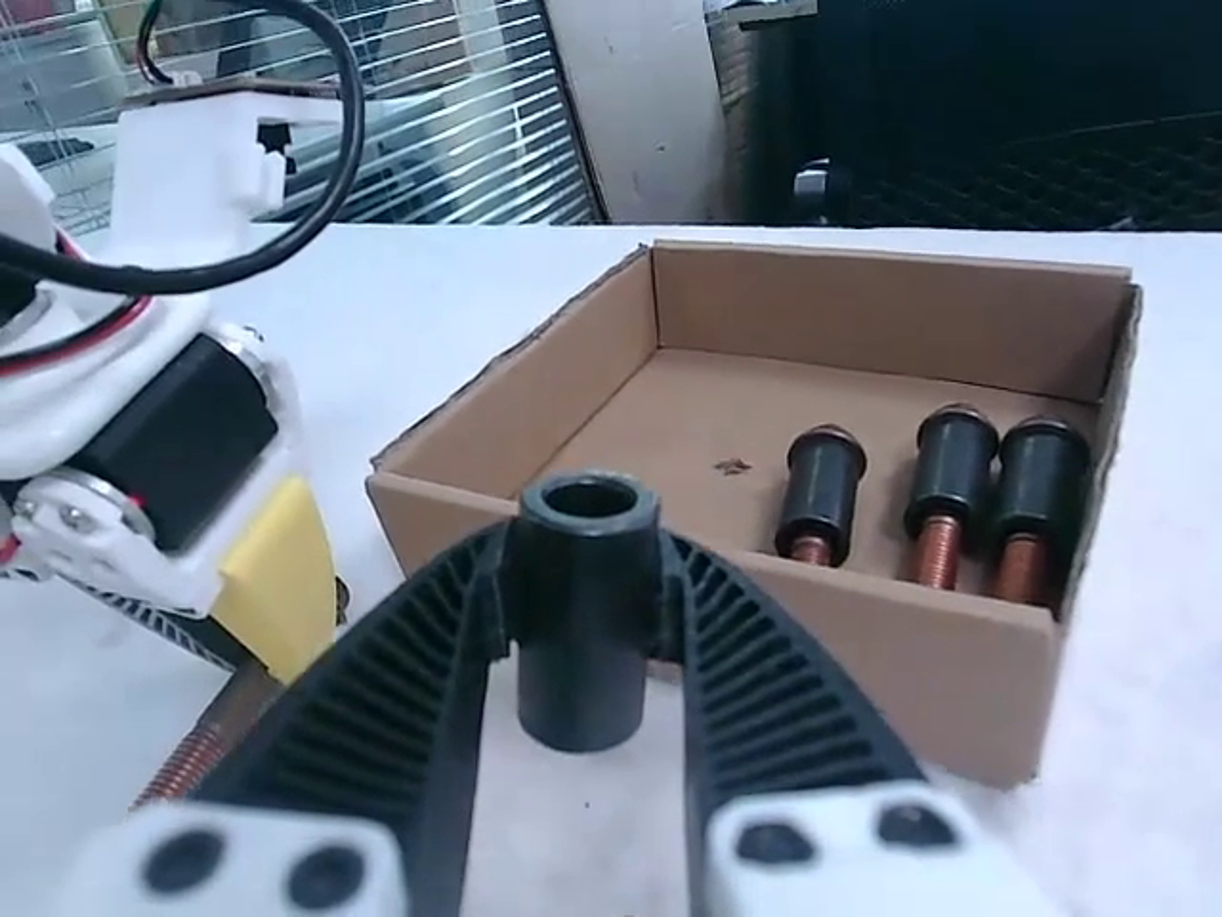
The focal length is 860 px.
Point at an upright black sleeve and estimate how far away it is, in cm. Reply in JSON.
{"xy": [589, 612], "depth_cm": 11.2}
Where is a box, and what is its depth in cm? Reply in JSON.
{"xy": [898, 652], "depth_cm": 15.5}
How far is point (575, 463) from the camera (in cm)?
26.9
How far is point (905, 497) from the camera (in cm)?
23.7
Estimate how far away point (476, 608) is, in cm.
10.8
